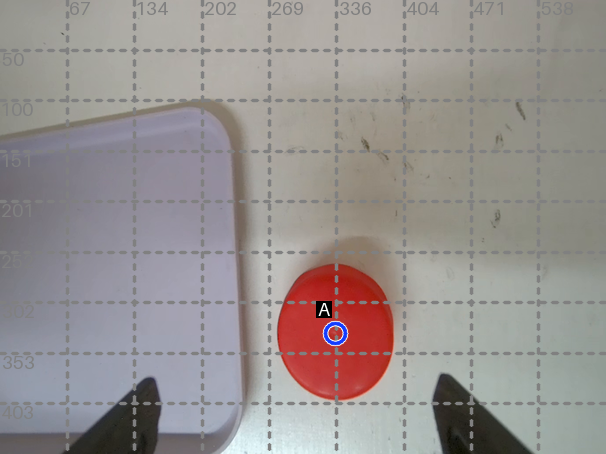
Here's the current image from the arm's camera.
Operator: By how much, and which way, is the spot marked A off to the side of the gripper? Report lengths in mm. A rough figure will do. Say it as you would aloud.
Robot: Right by twenty-five millimetres.
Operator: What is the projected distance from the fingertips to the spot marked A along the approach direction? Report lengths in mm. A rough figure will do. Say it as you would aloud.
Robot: Sixty-one millimetres.
